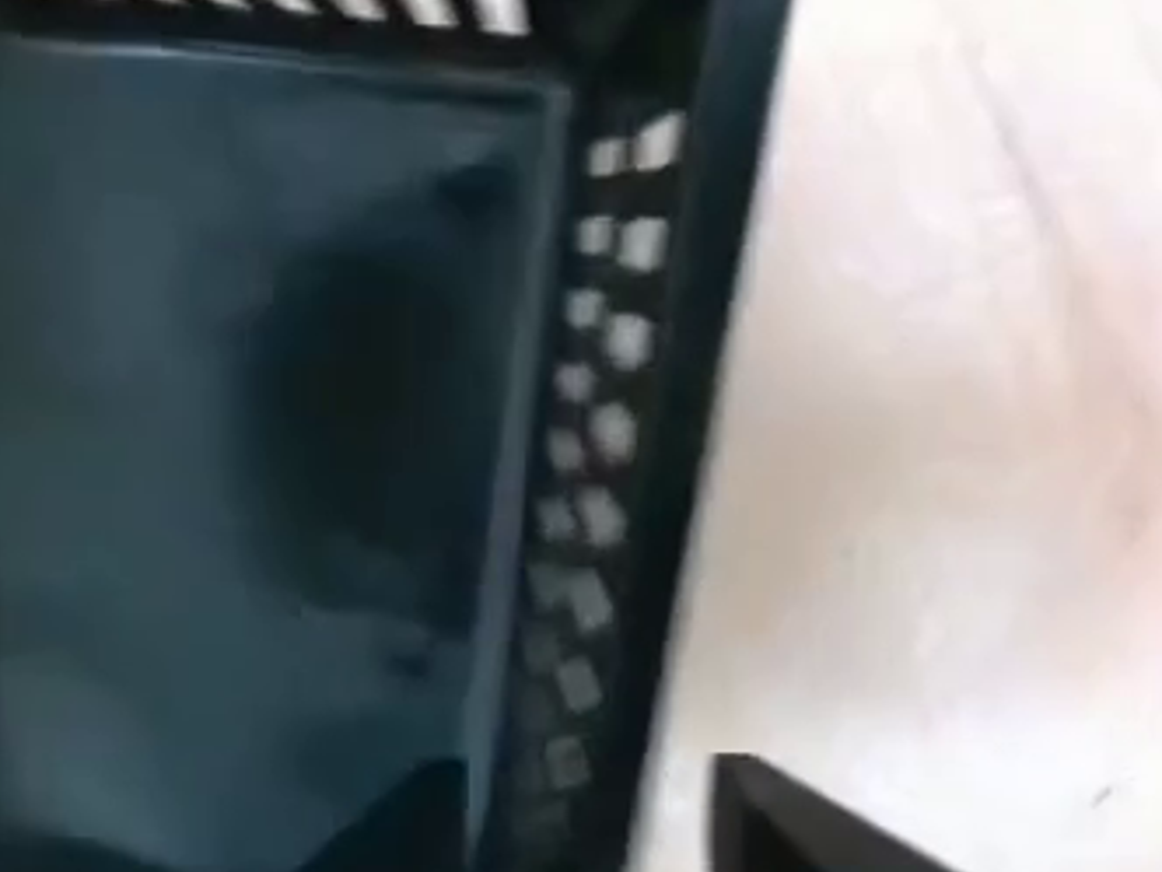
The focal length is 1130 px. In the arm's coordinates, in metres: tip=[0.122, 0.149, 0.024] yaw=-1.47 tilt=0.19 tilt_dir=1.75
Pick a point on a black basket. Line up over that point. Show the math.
Black basket: at (36, 365)
Spot straight below the gripper: (582, 797)
Offset right in the image ~ -0.065 m
Offset up in the image ~ 0.036 m
Image right, in the arm's axes = (cos(yaw), sin(yaw)) = (cos(-1.47), sin(-1.47)) = (0.101, -0.995)
Image up, in the arm's axes = (-sin(yaw), cos(yaw)) = (0.995, 0.101)
Move = offset right * image right + offset up * image up = -0.065 * (0.101, -0.995) + 0.036 * (0.995, 0.101) = (0.029, 0.068) m
Target = tip + move = (0.122, 0.149) + (0.029, 0.068) = (0.151, 0.217) m
Length of the move = sqrt(0.029**2 + 0.068**2) = 0.074 m
Lined up before moving (within 0.02 m)? 0.074 >= 0.02, so no
